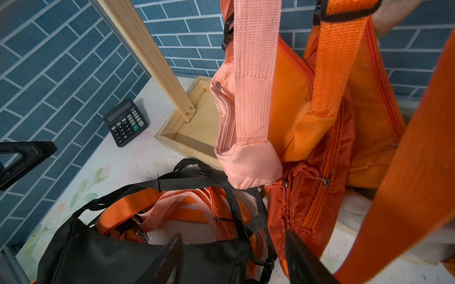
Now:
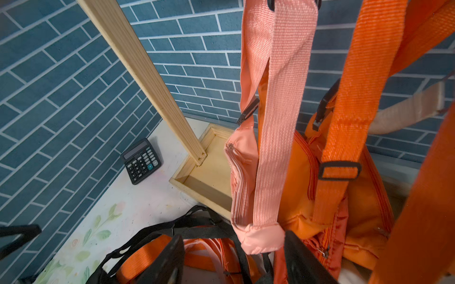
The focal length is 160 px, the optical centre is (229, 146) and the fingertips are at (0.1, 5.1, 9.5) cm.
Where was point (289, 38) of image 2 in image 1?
out of view
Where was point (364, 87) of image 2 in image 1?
out of view
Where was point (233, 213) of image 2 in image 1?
[218, 144]
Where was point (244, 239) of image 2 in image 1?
[230, 168]
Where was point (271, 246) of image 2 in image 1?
[262, 176]
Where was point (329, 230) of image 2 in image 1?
[331, 156]
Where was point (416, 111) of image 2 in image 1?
out of view
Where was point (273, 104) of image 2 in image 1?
out of view
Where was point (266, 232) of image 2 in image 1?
[254, 152]
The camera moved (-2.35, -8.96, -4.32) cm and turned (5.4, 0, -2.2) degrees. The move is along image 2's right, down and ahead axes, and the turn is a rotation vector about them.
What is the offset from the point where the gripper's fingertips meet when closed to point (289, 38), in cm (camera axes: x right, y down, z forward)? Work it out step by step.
Same point in image 1: out of view, so can't triangulate
Depth by eye ~ 11.3 cm
Right of the camera ~ 4.2 cm
Down from the camera ~ -7.1 cm
From the fingertips = (right, down, depth) - fingertips = (4.2, -7.1, 11.3) - (0.1, 5.1, 9.5) = (4.1, -12.2, 1.8) cm
Is that point where the fingertips would close? no
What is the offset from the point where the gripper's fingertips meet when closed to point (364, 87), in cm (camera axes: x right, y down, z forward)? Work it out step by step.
Same point in image 1: out of view, so can't triangulate
Depth by eye ~ 10.7 cm
Right of the camera ~ 9.1 cm
Down from the camera ~ -3.7 cm
From the fingertips = (right, down, depth) - fingertips = (9.1, -3.7, 10.7) - (0.1, 5.1, 9.5) = (9.0, -8.8, 1.2) cm
Is that point where the fingertips would close? no
